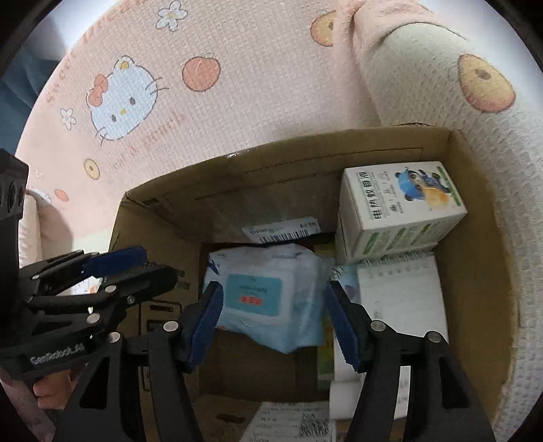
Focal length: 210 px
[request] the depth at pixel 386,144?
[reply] ~14 cm
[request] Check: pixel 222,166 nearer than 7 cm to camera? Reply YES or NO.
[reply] NO
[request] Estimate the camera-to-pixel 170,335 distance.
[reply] ~7 cm
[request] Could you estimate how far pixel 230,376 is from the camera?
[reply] ~25 cm
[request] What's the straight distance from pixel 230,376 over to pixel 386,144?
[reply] ~35 cm
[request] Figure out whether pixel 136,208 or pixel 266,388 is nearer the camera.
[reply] pixel 136,208
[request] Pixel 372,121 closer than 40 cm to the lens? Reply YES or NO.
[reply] YES
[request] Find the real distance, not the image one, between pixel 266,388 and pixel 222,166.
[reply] ~29 cm
